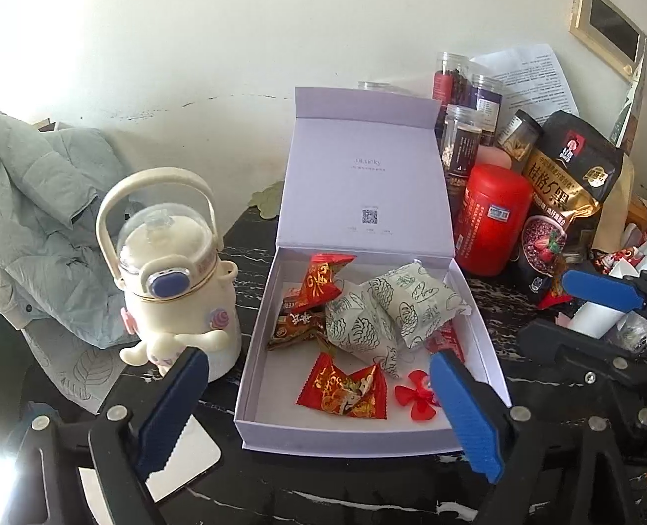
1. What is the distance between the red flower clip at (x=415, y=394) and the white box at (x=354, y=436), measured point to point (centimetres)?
9.9 cm
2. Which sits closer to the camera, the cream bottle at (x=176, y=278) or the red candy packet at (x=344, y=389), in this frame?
The cream bottle
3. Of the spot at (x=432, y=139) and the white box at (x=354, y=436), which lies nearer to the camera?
The white box at (x=354, y=436)
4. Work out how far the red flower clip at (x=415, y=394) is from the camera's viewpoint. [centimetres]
26.7 cm
